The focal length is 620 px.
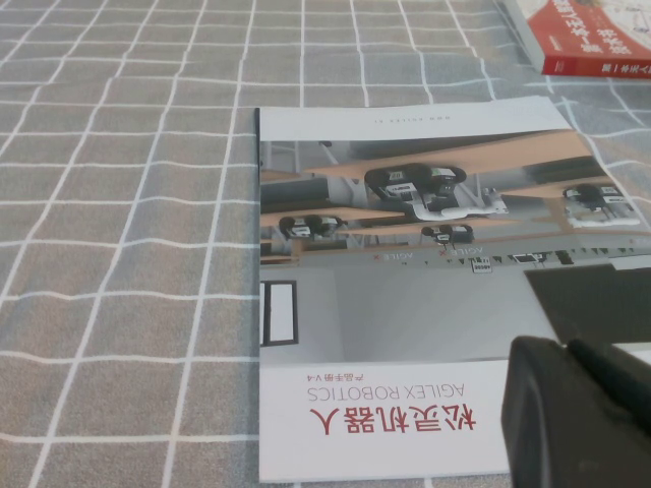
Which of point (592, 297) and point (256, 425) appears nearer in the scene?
point (256, 425)

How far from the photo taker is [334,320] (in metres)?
0.292

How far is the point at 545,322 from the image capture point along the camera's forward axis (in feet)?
0.933

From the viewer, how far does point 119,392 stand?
0.888 feet

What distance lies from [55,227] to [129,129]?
107mm

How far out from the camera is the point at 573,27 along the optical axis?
0.507 metres

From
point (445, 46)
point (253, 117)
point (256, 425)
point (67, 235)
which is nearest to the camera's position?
point (256, 425)

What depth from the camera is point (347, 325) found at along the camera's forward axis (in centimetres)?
28.9

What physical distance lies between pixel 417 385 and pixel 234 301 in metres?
0.102

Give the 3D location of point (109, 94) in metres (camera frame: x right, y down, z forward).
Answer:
(-0.167, -0.119, 0.476)

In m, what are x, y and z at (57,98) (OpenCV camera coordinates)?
(-0.206, -0.116, 0.475)

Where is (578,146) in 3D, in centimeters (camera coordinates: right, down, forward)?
(15.7, -6.5, 39.1)

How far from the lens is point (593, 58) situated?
471 mm

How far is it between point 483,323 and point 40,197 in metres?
0.273

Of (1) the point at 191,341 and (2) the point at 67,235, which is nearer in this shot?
(1) the point at 191,341

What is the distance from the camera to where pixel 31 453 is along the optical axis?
25.1cm

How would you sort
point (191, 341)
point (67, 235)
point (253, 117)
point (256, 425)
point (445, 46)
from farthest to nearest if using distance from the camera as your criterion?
point (445, 46) > point (253, 117) > point (67, 235) > point (191, 341) > point (256, 425)

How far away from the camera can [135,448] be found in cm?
25.0

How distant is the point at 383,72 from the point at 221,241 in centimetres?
22.4

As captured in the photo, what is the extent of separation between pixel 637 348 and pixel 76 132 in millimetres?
373

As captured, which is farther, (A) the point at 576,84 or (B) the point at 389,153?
(A) the point at 576,84

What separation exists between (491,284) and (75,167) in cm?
27.3

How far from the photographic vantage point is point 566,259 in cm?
31.6
